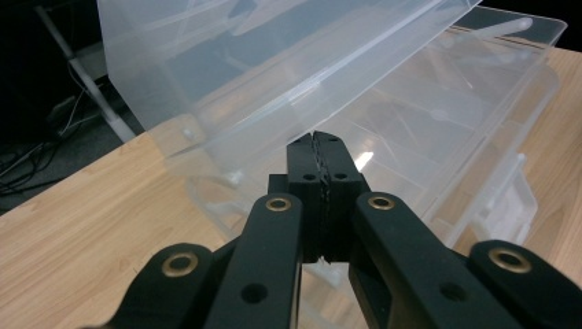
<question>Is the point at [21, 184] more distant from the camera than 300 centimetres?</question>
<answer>No</answer>
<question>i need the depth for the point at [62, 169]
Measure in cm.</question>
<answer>135.8 centimetres</answer>
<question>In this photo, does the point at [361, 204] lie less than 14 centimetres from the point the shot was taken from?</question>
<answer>Yes</answer>
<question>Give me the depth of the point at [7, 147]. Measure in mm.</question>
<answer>1434 millimetres</answer>
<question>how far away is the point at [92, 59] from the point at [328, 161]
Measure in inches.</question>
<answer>64.3 inches</answer>
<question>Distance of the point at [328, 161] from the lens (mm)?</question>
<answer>100 millimetres</answer>
